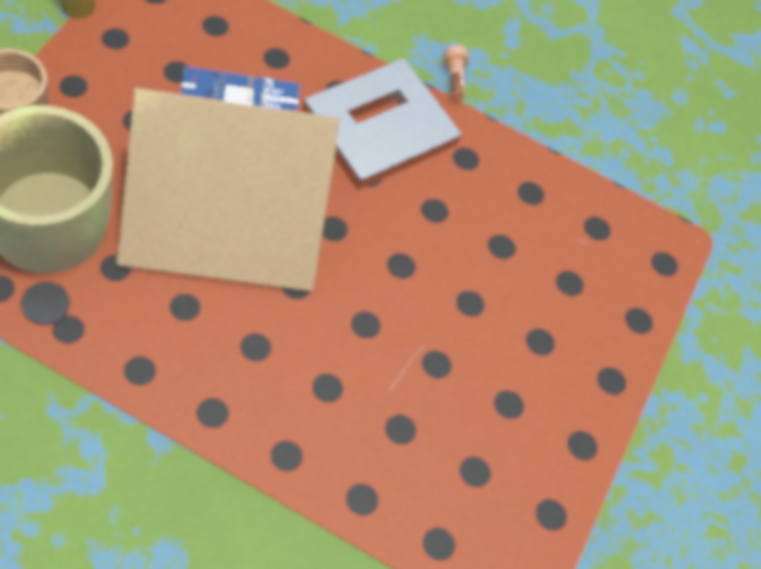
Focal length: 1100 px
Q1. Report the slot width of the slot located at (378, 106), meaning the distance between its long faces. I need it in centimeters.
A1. 1.0

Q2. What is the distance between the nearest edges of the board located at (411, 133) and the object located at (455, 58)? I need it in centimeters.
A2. 1.2

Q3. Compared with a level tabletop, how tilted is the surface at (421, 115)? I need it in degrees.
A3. 0

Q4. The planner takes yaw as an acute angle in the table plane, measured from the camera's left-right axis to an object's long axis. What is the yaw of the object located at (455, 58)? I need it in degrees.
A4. 90

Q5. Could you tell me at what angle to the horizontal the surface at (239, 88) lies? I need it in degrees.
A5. 0

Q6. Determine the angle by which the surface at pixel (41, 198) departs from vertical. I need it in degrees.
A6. 90

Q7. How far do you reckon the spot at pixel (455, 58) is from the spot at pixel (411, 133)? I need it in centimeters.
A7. 6.4

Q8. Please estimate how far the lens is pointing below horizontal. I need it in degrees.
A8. 60

